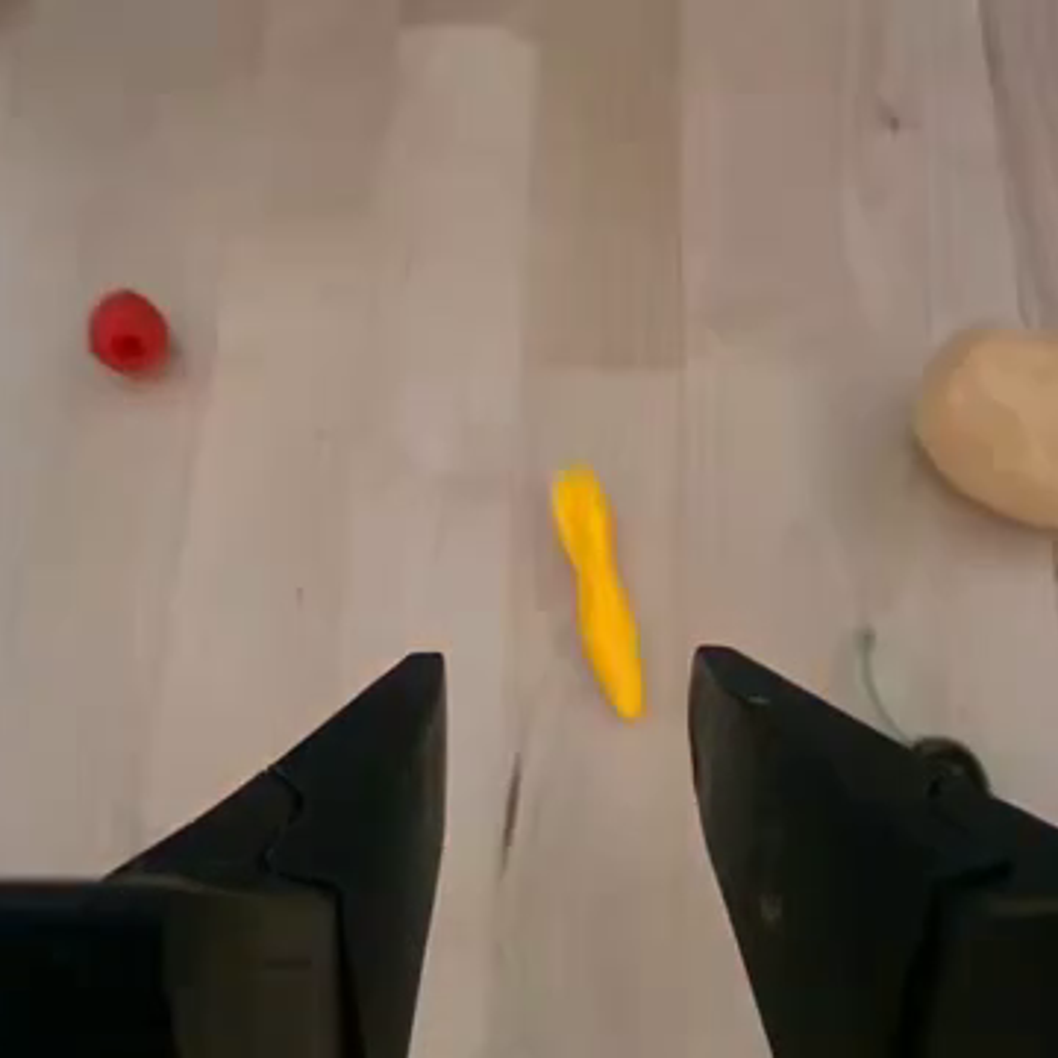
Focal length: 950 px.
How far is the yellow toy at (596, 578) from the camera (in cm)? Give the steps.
Actual size ≈ 6.8 cm
Edge pixels: (571, 468), (628, 717)
Size in pixels = √((628 − 571)² + (717 − 468)²) = 255 px
Distance from the camera = focal length × actual size / size in pixels = 950 × 6.8 / 255 = 25.3 cm
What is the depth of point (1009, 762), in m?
0.23
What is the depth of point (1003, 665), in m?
0.24
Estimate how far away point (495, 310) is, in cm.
28.4
